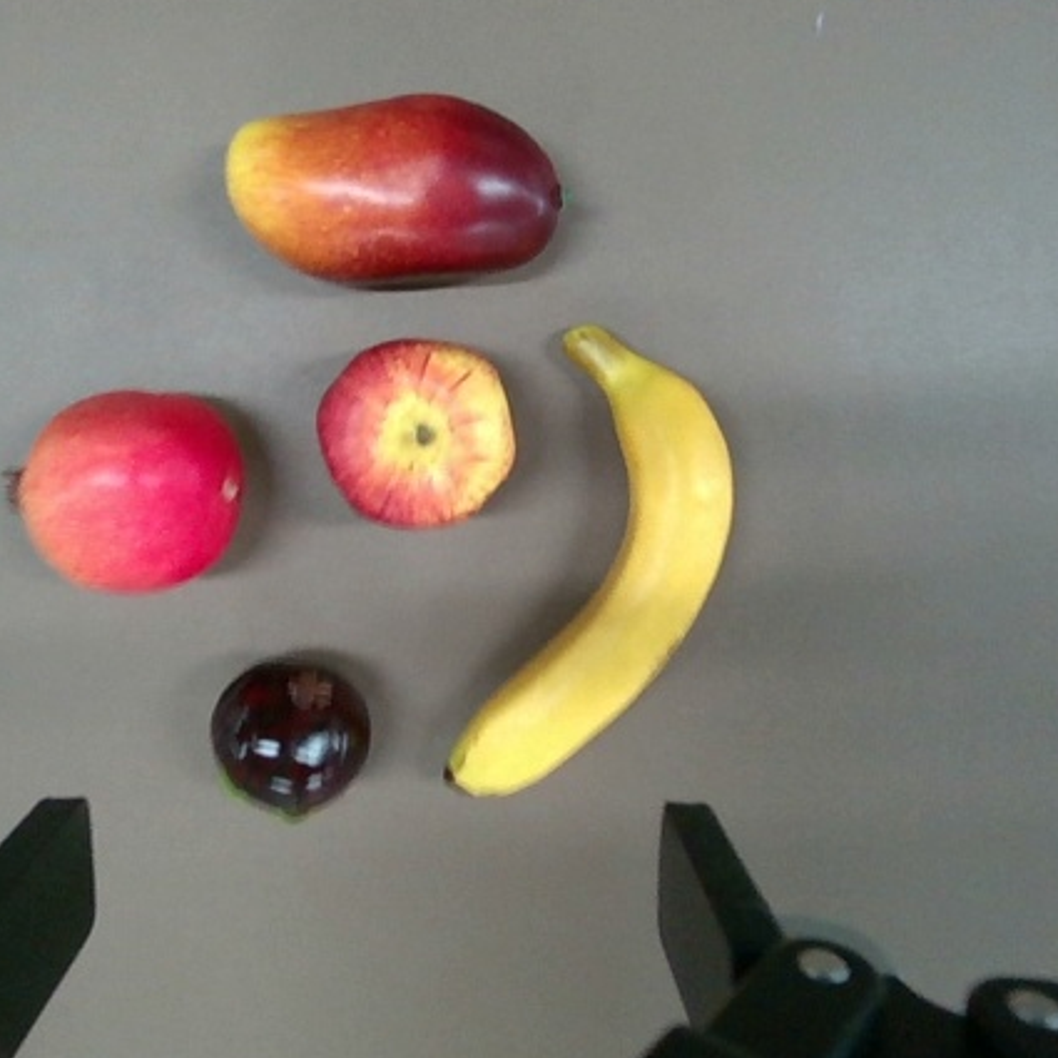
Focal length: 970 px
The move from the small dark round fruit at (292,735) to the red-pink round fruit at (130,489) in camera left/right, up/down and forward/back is 51 millimetres to the left, 91 millimetres up and 28 millimetres back.
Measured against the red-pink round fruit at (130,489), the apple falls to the right in the image.
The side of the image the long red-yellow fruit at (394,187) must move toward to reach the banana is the right.
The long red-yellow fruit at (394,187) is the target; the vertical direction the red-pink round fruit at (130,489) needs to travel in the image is up.
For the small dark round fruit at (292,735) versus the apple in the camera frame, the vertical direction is down.
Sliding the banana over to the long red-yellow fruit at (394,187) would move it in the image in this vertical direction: up.
